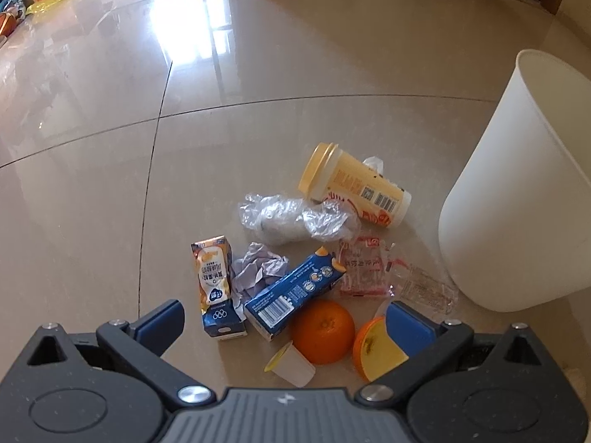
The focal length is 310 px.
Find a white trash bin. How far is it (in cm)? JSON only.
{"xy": [530, 228], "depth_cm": 20.4}
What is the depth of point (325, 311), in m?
0.33
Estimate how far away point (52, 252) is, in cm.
40.4
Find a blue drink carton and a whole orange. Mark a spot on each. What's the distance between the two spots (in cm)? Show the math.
Blue drink carton: pixel (269, 311), depth: about 31.2 cm
Whole orange: pixel (322, 330), depth: about 32.4 cm
Difference in the image plane: about 6.2 cm
Depth difference = 32.4 - 31.2 = 1.2 cm
Straight-line distance = sqrt(difference in the image plane^2 + depth difference^2) = sqrt(6.2^2 + 1.2^2) = 6.3 cm
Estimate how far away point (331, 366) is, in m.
0.34
